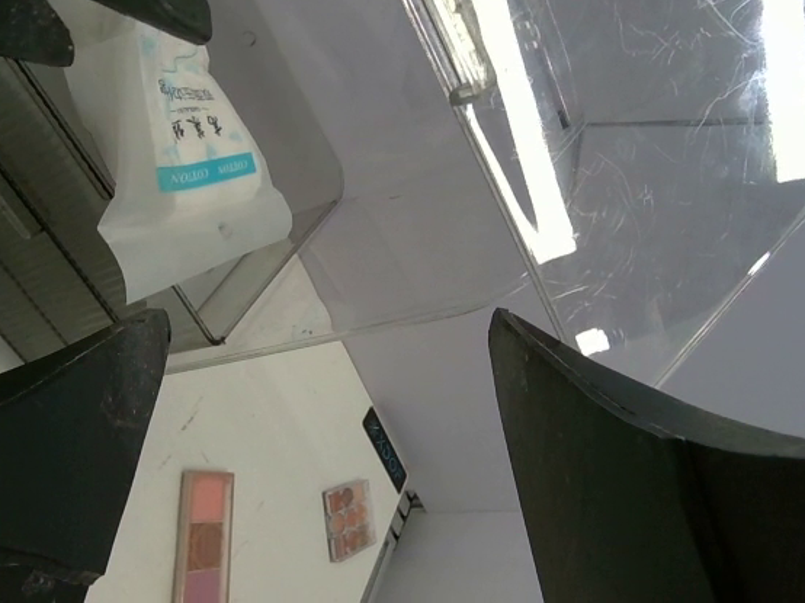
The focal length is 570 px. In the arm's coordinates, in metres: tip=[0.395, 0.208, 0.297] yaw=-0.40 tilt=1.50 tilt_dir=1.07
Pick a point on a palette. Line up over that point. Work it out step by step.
Palette: at (202, 558)
Going straight down, the gripper lands: left of the image
Error right in the image ≈ 0.214 m
Error up in the image ≈ -0.032 m
Image right, in the arm's axes = (cos(yaw), sin(yaw)) = (cos(-0.40), sin(-0.40)) = (0.921, -0.389)
Image up, in the arm's axes = (-sin(yaw), cos(yaw)) = (0.389, 0.921)
Move = error right × image right + error up × image up = 0.214 × (0.921, -0.389) + (-0.032) × (0.389, 0.921) = (0.185, -0.113) m
New position = tip + move = (0.395, 0.208) + (0.185, -0.113) = (0.580, 0.095) m
Length of the move = √(0.185² + (-0.113)²) = 0.217 m
Lined up already (within 0.02 m)? 0.217 ≥ 0.02, so no
